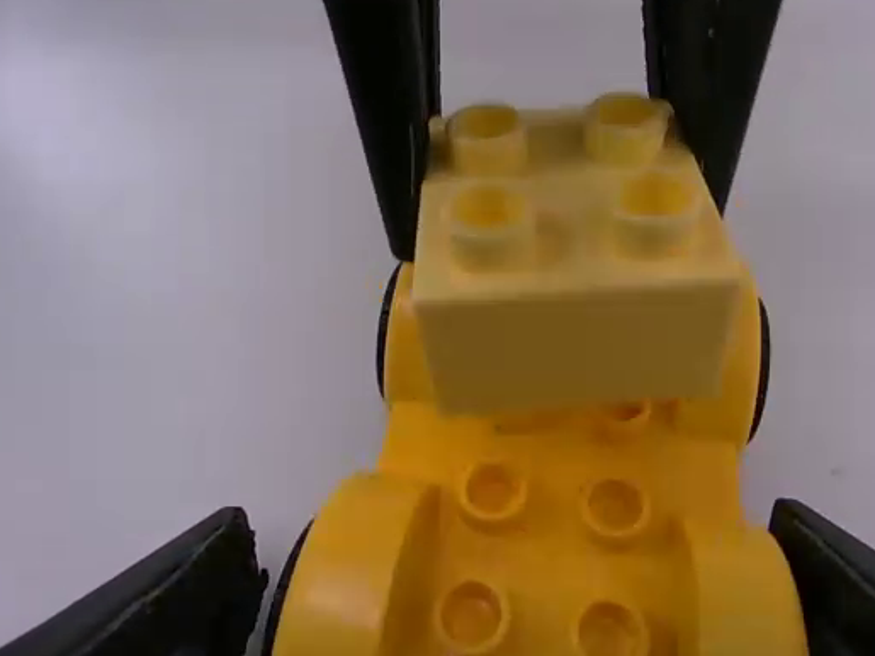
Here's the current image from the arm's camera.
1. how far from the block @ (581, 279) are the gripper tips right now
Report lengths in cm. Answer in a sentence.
The block @ (581, 279) is located 4.6 cm from the end effector's fingertips.
